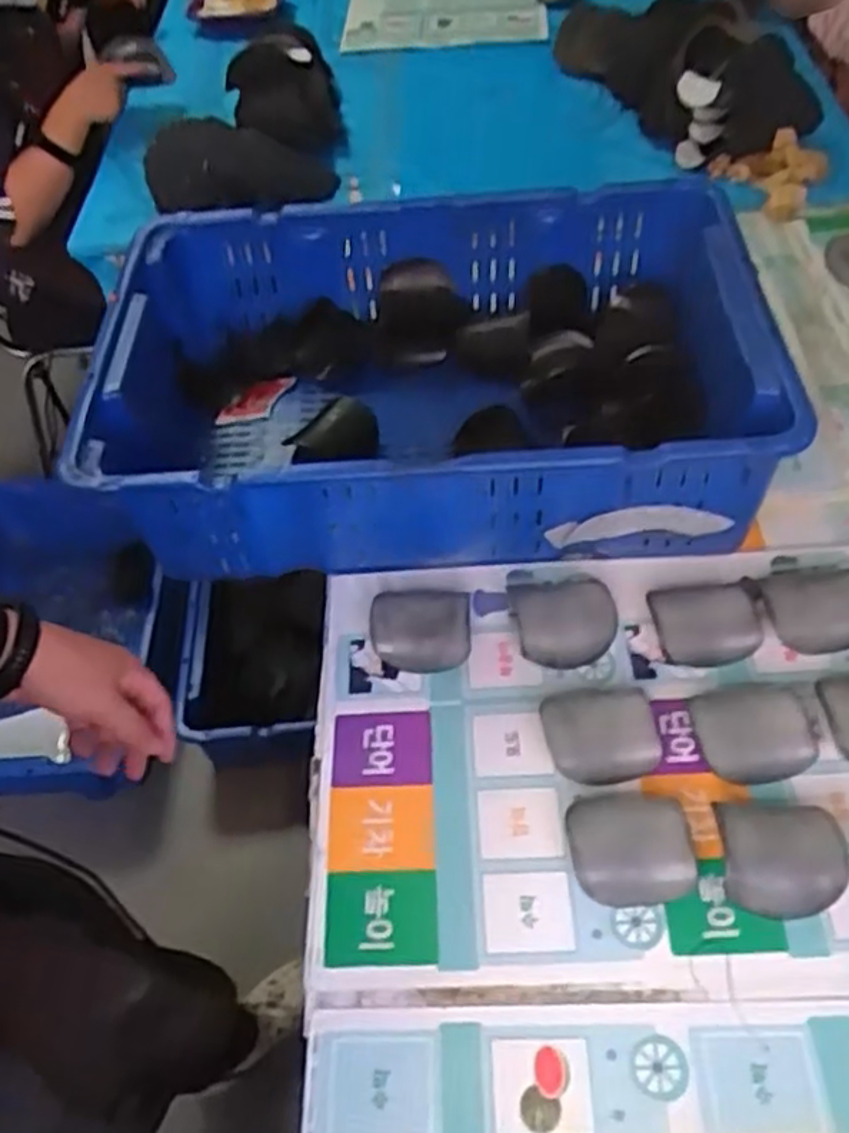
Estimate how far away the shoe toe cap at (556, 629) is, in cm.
82.7
